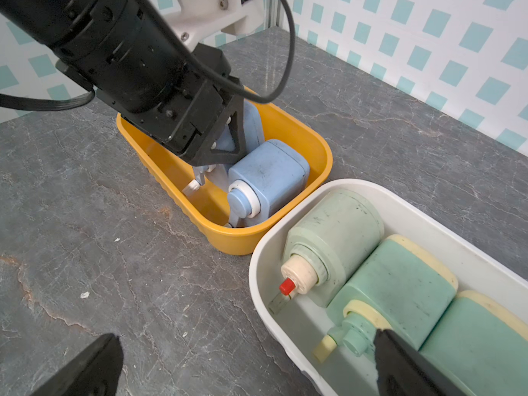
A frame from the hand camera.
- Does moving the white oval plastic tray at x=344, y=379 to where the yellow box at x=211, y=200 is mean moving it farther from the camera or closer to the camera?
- farther
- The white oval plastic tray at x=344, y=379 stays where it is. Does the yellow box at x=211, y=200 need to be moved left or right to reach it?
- right
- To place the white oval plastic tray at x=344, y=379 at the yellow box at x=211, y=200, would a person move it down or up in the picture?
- up
